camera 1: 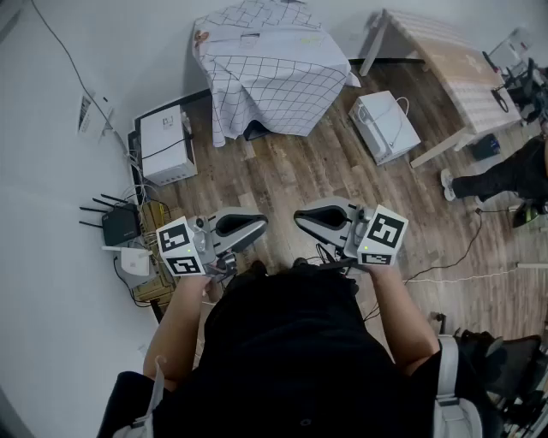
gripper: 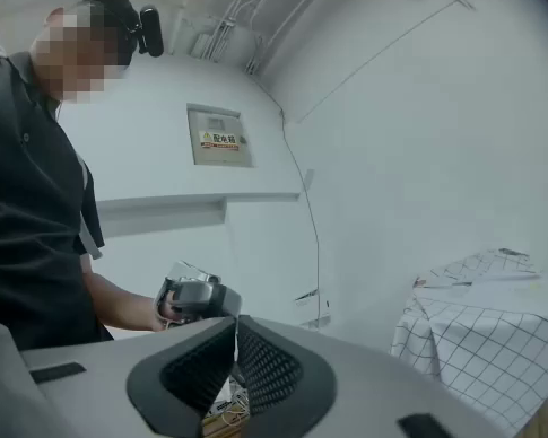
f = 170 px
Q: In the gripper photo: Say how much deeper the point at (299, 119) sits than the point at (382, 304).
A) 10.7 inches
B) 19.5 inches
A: B
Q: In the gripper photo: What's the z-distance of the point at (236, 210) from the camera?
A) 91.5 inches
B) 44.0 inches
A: B
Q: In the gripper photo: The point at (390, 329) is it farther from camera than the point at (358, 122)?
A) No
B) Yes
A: A
